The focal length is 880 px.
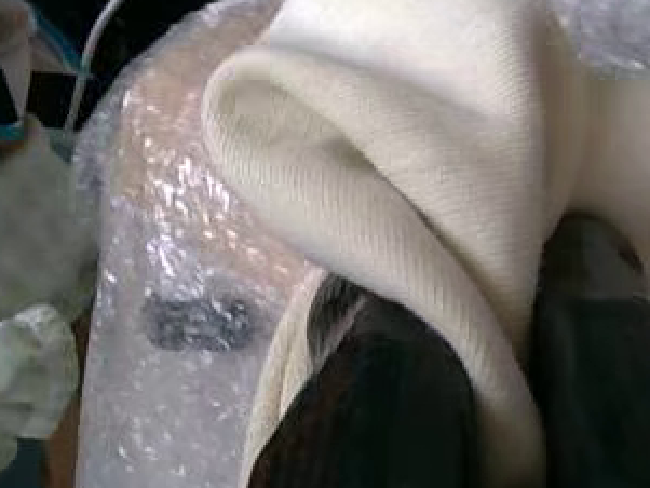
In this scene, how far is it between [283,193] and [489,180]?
17mm

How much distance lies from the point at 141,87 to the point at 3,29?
22.1cm

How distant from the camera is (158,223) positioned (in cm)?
28.8

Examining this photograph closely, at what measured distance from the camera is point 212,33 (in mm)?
303

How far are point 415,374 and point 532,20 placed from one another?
38 mm

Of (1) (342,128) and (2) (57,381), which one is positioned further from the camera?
(2) (57,381)

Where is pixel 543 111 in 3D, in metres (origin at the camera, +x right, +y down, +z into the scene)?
(0.020, -0.012, 0.077)

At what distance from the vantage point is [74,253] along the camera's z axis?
537 millimetres

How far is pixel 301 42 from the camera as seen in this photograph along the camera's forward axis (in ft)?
0.300

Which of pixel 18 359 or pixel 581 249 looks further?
pixel 18 359

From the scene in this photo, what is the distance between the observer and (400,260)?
6.8 cm

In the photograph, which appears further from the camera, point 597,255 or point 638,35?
point 638,35

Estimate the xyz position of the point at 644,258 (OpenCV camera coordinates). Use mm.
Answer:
(34, 2, 89)

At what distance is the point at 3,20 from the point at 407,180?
0.461 m

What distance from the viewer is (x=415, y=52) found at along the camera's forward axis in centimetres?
8.2

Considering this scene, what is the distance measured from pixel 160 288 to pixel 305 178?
0.222m

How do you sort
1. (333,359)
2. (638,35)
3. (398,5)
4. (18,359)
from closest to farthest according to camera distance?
(333,359) < (398,5) < (638,35) < (18,359)

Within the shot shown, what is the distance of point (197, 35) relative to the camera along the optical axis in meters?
0.305

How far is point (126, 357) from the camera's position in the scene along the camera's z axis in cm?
30.6

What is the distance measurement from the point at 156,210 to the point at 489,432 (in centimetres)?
23.6

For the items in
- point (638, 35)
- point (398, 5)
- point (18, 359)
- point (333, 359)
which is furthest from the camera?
point (18, 359)

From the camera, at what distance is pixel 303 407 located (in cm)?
6.2

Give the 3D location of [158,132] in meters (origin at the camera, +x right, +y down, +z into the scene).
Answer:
(-0.054, -0.037, 0.292)
